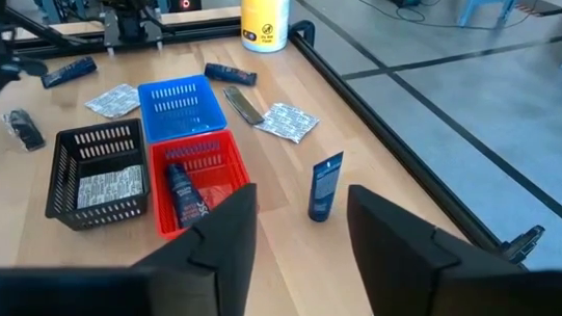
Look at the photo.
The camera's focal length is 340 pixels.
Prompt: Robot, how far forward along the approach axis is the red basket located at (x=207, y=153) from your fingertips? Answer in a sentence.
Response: The remaining forward travel before the fingers are even with the red basket located at (x=207, y=153) is 35.2 cm.

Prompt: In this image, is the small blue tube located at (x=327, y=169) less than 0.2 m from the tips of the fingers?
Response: no

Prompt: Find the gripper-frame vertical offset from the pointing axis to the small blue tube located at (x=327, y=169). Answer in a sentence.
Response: For the arm to point straight at the small blue tube located at (x=327, y=169), its up/down shift in the gripper's frame is 10.9 cm down.

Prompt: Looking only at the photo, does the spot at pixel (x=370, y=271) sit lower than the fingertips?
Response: Yes.

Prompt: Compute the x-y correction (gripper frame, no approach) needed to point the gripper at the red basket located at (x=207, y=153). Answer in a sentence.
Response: The alignment correction needed for the red basket located at (x=207, y=153) in the gripper's own frame is 10.7 cm to the left and 13.1 cm down.

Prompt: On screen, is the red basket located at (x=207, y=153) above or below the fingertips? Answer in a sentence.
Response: In the picture, the red basket located at (x=207, y=153) is above the fingertips.

